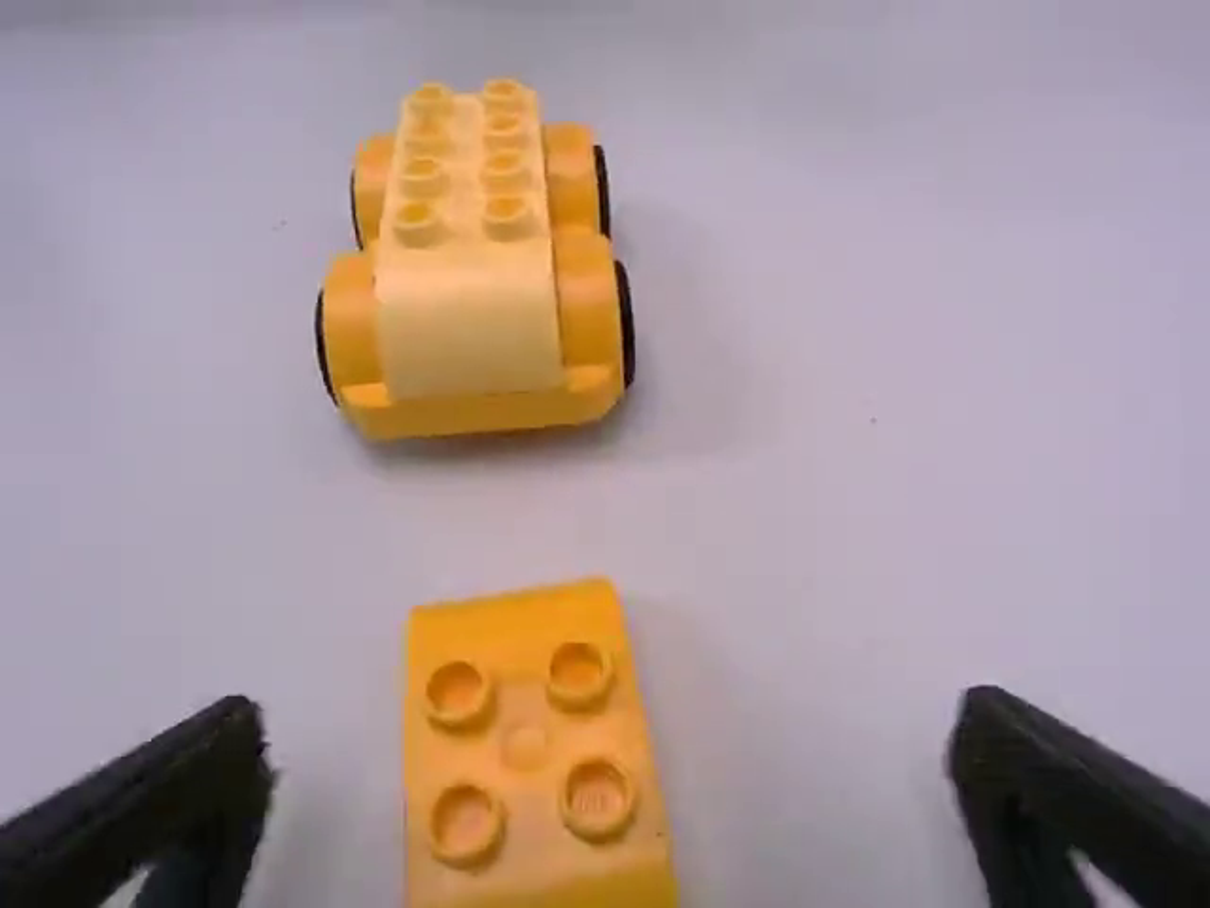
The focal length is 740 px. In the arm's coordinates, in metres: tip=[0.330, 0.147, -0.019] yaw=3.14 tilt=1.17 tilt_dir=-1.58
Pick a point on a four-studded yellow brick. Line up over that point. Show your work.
Four-studded yellow brick: pixel (539, 759)
Going straight down, the gripper lands at: (612, 736)
Offset right in the image ≈ -0.009 m
Offset up in the image ≈ -0.003 m
Image right, in the arm's axes = (cos(yaw), sin(yaw)) = (cos(3.14), sin(3.14)) = (-1.000, 0.002)
Image up, in the arm's axes = (-sin(yaw), cos(yaw)) = (-0.002, -1.000)
Move = offset right × image right + offset up × image up = -0.009 × (-1.000, 0.002) + (-0.003) × (-0.002, -1.000) = (0.009, 0.003) m
Target = tip + move = (0.330, 0.147) + (0.009, 0.003) = (0.339, 0.150) m
Distance to move = √(0.009² + 0.003²) = 0.009 m
Lined up before the move (within 0.02 m)? 0.009 < 0.02, so yes
